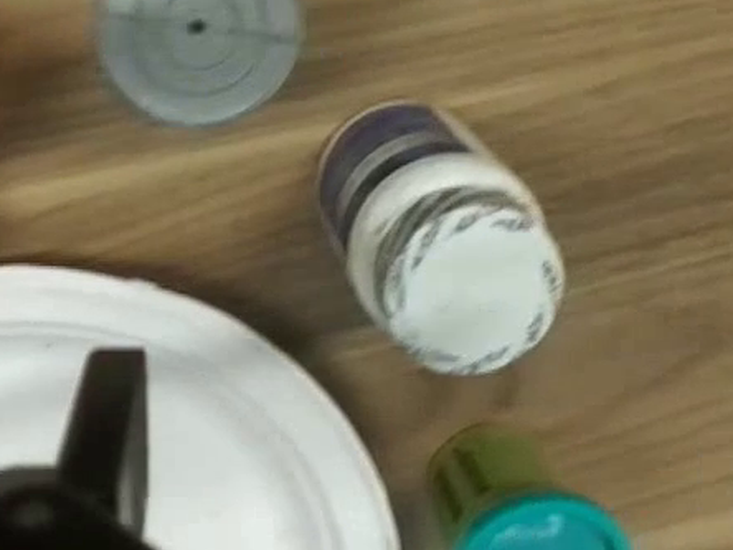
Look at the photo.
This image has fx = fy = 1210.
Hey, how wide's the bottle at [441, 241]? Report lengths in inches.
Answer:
1.8
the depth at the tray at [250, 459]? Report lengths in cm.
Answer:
36.0
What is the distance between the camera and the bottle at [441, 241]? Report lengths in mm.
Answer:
258
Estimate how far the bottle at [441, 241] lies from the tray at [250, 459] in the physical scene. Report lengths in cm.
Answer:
12.9
